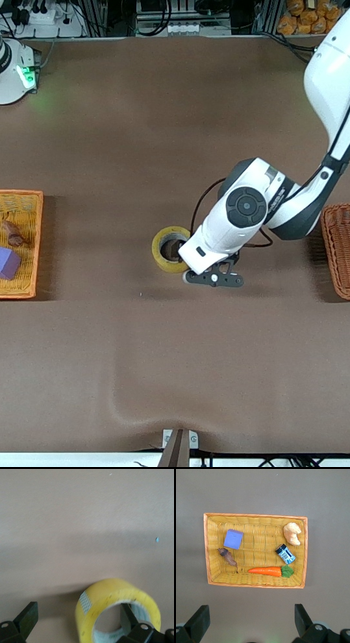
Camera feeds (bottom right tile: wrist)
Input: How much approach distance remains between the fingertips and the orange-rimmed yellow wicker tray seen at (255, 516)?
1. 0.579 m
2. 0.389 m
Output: 2
